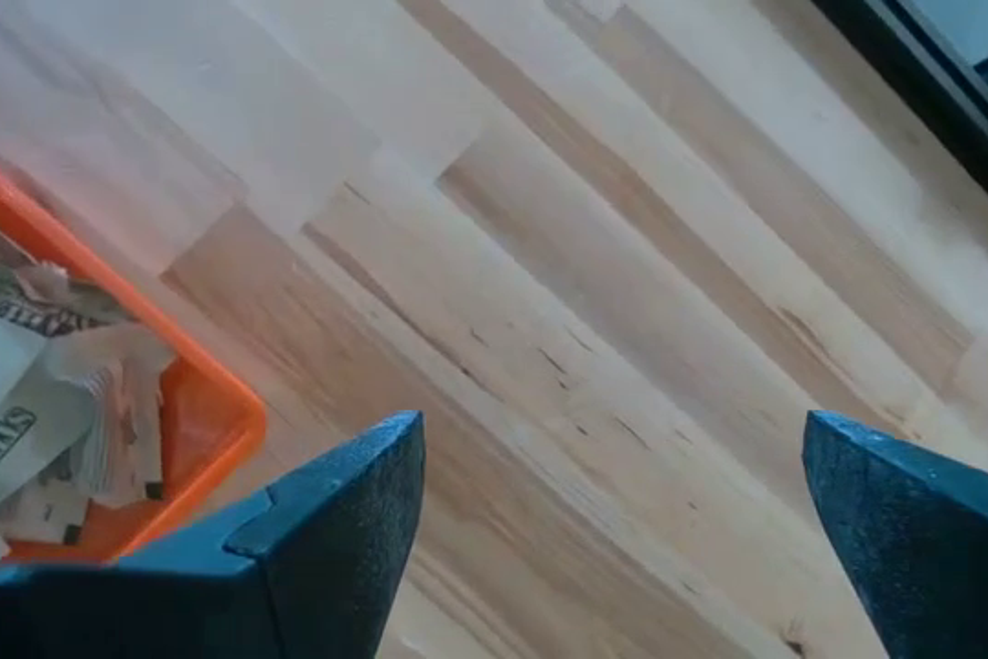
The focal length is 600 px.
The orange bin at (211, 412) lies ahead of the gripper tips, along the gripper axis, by 8 cm.
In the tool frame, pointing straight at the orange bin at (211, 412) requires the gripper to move down.
